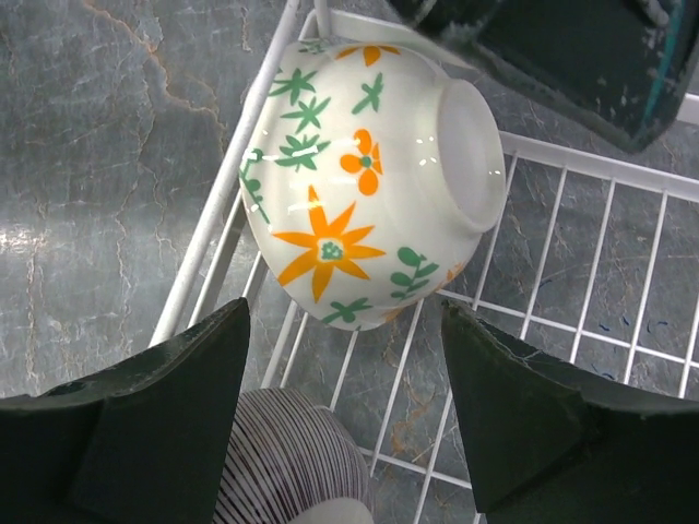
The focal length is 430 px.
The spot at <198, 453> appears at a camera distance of 98 mm.
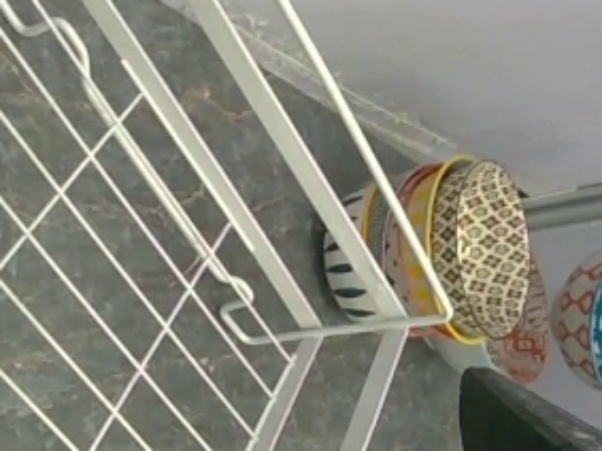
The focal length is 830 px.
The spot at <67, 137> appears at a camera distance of 422 mm.
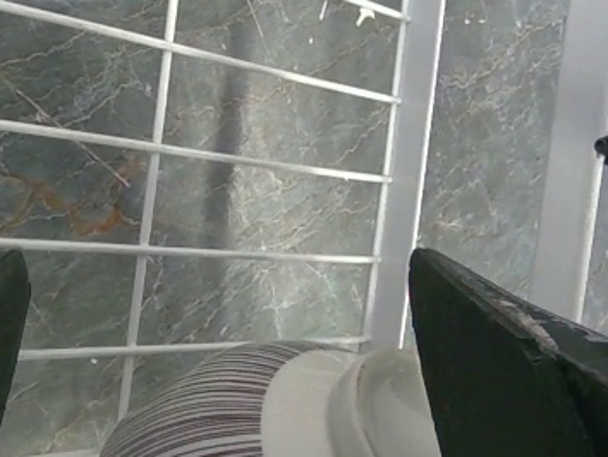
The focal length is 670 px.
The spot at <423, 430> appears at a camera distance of 142 mm.
